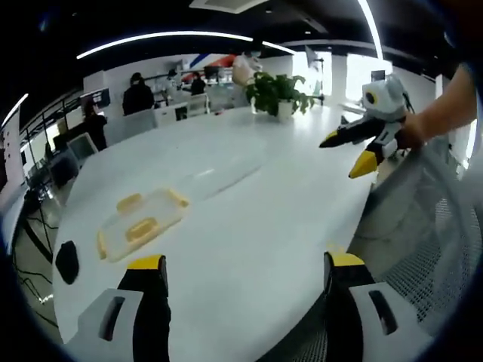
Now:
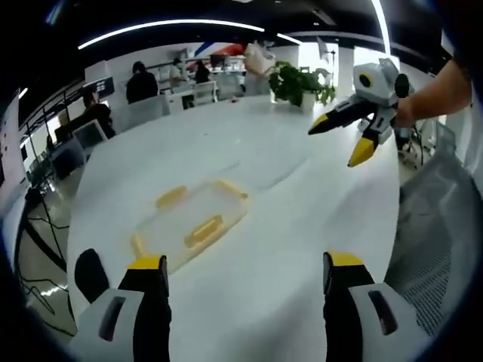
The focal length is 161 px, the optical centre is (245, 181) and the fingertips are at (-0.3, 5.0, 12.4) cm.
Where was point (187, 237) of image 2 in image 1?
[127, 233]
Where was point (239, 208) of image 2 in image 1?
[176, 214]
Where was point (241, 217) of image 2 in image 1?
[176, 221]
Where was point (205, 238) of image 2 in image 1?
[143, 235]
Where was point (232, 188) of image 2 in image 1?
[175, 196]
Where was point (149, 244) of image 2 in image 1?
[110, 238]
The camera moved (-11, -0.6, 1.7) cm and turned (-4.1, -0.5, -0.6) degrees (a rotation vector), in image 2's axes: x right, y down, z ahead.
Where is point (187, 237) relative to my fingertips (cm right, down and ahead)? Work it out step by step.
In image 1: (127, 233)
Lens distortion: too large to triangulate
Estimated depth ≈ 17.8 cm
Right of the camera ≈ -7.1 cm
Down from the camera ≈ 6.8 cm
Offset = (right, down, depth) - fingertips = (-7.1, 6.8, 17.8) - (-0.3, 5.0, 12.4) = (-6.8, 1.8, 5.4) cm
Is that point where the fingertips would close? no
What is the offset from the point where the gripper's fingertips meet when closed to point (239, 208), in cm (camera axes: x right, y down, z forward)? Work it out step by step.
In image 1: (176, 214)
Lens distortion: too large to triangulate
Estimated depth ≈ 25.6 cm
Right of the camera = (x - centre x) · depth / focal length = (239 - 245) · 25.6 / 161 = -1.0 cm
Down from the camera = (y - centre y) · depth / focal length = (208 - 181) · 25.6 / 161 = 4.3 cm
Offset = (right, down, depth) - fingertips = (-1.0, 4.3, 25.6) - (-0.3, 5.0, 12.4) = (-0.7, -0.7, 13.2) cm
Is that point where the fingertips would close? no
